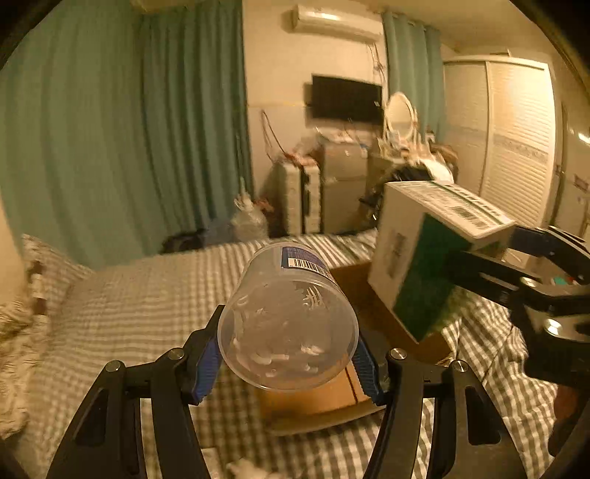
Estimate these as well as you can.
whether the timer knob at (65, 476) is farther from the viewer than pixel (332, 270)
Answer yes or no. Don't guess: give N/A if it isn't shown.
N/A
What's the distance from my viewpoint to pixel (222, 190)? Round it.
Approximately 2.0 m
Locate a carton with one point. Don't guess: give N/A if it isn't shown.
(313, 405)
